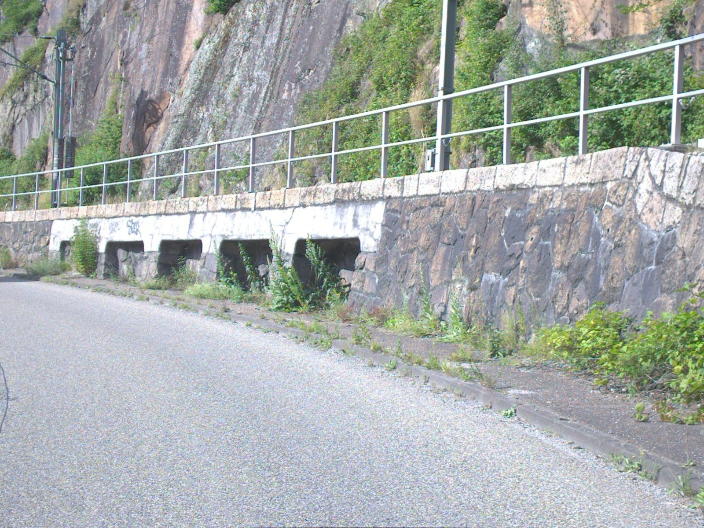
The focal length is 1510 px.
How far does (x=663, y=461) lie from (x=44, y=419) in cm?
554

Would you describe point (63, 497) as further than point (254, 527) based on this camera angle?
Yes

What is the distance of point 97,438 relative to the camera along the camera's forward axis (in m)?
11.5

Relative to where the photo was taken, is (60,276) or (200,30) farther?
(200,30)

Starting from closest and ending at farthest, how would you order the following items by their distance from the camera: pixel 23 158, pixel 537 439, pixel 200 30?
pixel 537 439
pixel 200 30
pixel 23 158

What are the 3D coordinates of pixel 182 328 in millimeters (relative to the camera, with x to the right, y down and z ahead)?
(-2577, 974, 22901)

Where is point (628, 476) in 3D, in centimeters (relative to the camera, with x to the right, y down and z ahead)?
(171, 131, 937)

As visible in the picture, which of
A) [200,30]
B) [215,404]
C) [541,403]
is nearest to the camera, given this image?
[541,403]

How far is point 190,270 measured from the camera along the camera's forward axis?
32342 millimetres

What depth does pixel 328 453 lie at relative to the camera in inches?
415

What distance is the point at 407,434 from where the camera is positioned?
11.5 m

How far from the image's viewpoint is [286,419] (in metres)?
12.5

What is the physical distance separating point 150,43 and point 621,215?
46.6 m

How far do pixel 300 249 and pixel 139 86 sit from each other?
38099mm

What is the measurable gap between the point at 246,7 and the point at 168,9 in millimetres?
4942

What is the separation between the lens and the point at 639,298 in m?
14.2

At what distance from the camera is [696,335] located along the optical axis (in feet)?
37.7

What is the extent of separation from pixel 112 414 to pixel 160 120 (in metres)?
46.9

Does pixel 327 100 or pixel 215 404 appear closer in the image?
pixel 215 404

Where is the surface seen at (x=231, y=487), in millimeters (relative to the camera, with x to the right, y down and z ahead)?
(-744, 1366, 9289)

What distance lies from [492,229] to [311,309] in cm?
656

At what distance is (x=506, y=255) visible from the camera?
59.6 feet

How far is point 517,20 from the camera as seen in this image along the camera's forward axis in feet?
114
